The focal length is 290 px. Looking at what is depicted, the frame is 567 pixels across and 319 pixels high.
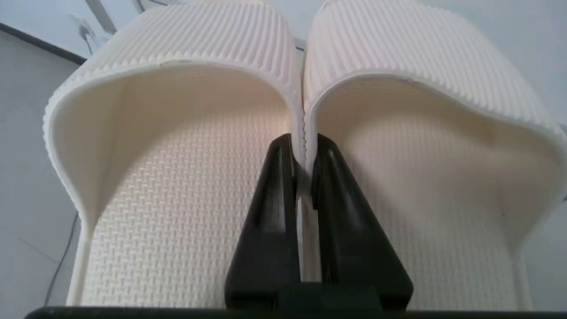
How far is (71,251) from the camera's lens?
45.60 inches
